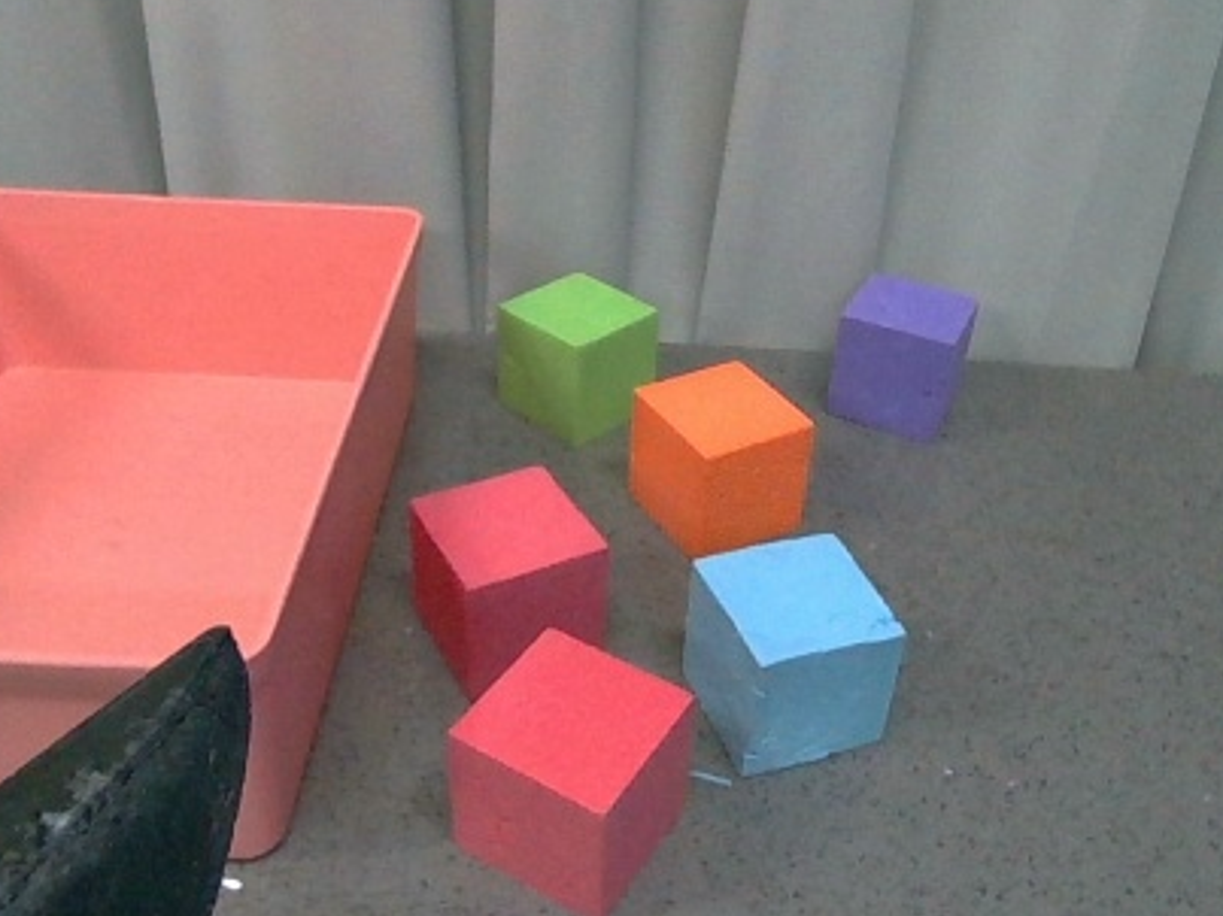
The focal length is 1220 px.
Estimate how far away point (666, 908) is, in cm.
40.4
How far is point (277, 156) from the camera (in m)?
0.671
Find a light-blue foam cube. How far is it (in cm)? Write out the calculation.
Pixel: (793, 662)
Edge pixels: (768, 545), (821, 757)
Size in the image = √((821 - 768)² + (757 - 545)²) = 219 px
Physical size ≈ 8.2 cm
Distance from the camera = focal length · physical size / size in the image = 1220 · 8.2 / 219 = 45.7 cm
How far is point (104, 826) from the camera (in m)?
0.075
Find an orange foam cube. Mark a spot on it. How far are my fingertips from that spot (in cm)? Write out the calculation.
Where the fingertips would meet: pixel (755, 674), depth ≈ 10.2 cm
Orange foam cube: pixel (717, 444), depth ≈ 53.1 cm
Forward = object depth - fingertip depth = 53.1 - 10.2 = 42.9 cm
Right of the fingertips ≈ 2.7 cm
Down from the fingertips ≈ -2.3 cm
Distance = √(forward² + right² + down²) = √(42.9² + 2.7² + (-2.3)²) = 43.0 cm
